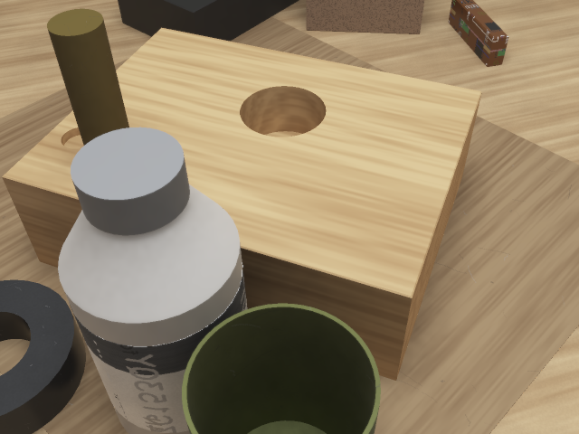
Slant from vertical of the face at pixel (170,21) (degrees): 0
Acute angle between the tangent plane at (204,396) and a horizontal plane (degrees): 89
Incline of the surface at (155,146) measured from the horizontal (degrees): 0
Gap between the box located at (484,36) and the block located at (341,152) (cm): 11.0
